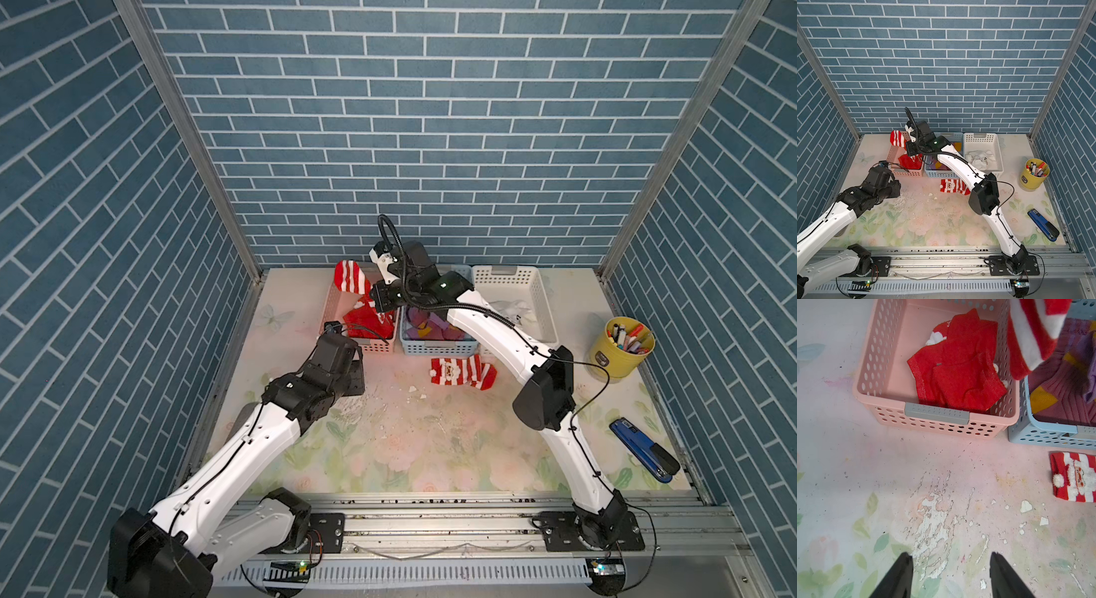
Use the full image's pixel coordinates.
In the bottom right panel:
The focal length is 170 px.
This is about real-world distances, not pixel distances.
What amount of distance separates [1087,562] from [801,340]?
60.5 cm

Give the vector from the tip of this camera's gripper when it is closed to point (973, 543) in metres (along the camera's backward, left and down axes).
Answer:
(-0.148, -0.037, 0.076)

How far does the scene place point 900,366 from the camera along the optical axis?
1.058 feet

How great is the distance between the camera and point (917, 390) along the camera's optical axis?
28.6 centimetres

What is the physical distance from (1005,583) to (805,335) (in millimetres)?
463

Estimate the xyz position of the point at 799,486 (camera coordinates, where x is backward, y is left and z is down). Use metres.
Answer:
(-0.247, 0.213, 0.051)

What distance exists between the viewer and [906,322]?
0.355m

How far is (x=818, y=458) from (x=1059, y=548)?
0.395 m

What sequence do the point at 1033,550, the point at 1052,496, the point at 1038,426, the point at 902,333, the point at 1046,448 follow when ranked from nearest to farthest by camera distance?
1. the point at 1038,426
2. the point at 1033,550
3. the point at 1052,496
4. the point at 1046,448
5. the point at 902,333

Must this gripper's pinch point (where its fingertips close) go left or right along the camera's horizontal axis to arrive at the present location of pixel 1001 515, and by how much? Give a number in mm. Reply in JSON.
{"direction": "right", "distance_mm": 83}

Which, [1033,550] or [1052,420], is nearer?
[1033,550]

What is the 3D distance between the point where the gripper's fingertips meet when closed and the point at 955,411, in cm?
15.6

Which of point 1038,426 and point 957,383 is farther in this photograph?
point 957,383

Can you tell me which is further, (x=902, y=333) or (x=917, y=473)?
(x=902, y=333)

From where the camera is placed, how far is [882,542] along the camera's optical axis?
0.760 feet

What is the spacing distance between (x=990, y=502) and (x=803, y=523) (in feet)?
0.880

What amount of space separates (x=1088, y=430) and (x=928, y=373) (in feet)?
0.796

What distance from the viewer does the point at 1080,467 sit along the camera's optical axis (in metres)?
0.286

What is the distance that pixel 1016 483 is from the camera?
10.74 inches

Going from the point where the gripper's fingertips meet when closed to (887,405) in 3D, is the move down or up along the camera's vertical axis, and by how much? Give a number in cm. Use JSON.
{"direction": "up", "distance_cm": 10.4}

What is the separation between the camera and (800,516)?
23.5 cm

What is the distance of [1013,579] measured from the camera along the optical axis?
68 mm

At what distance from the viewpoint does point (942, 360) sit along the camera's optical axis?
10.79 inches

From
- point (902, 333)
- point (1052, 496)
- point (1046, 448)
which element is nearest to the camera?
point (1052, 496)

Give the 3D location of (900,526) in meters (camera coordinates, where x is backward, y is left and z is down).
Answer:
(-0.240, 0.067, 0.106)

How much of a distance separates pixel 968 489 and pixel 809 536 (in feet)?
0.753

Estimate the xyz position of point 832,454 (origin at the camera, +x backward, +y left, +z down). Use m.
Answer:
(-0.267, 0.177, 0.008)
